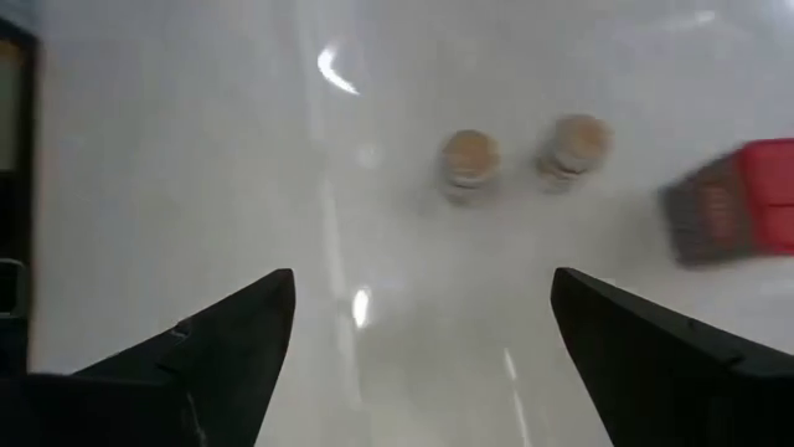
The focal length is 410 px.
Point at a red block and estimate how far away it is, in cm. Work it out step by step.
Location: (732, 198)
Edge pixels: (725, 155), (736, 259)
Size in pixels = √((736 − 725)² + (259 − 155)²) = 105 px
Real size ≈ 6.3 cm
Distance from the camera = focal length × real size / size in pixels = 410 × 6.3 / 105 = 24.6 cm
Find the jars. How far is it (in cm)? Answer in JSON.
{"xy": [472, 158], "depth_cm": 25.9}
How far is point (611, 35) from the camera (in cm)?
33.9
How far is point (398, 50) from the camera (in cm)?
35.0
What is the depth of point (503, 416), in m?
0.28
